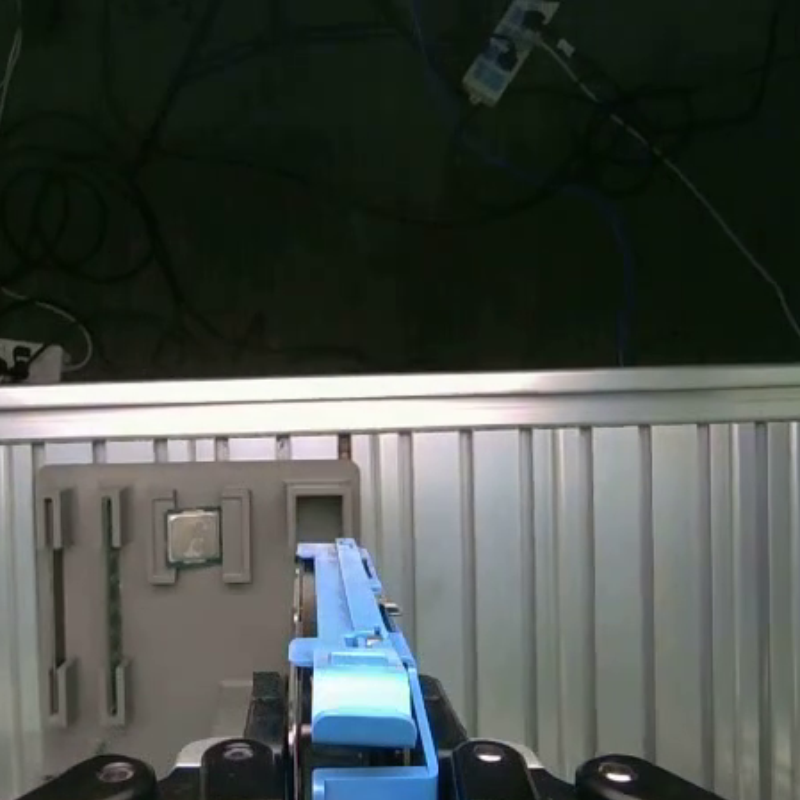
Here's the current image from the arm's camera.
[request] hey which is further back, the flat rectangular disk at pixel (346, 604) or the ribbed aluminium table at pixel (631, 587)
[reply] ribbed aluminium table
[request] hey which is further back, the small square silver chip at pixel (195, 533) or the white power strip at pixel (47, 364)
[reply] white power strip
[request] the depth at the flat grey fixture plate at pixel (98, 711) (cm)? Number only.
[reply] 44.8
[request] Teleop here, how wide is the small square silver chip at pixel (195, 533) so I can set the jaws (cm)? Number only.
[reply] 3.3
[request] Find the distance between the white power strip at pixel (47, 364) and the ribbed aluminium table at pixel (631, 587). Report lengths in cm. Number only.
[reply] 108.8
